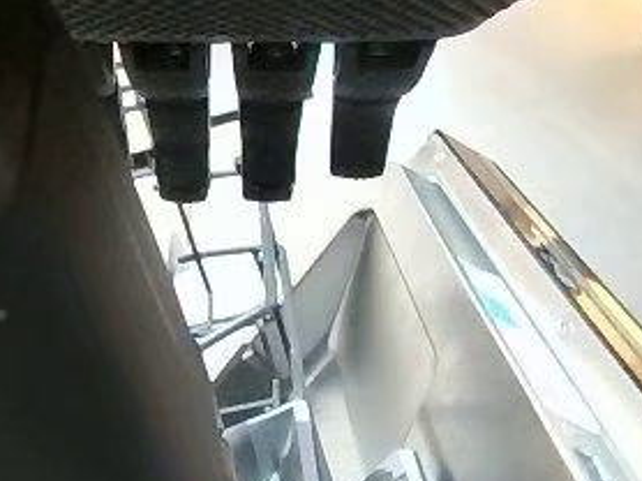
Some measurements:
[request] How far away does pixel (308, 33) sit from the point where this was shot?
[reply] 8.7 cm
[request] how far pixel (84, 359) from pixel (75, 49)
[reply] 2.8 cm
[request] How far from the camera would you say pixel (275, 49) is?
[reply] 13.0 cm
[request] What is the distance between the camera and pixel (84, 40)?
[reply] 7.8 cm
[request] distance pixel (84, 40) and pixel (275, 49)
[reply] 5.6 cm
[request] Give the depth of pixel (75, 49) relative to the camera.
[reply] 6.1 cm
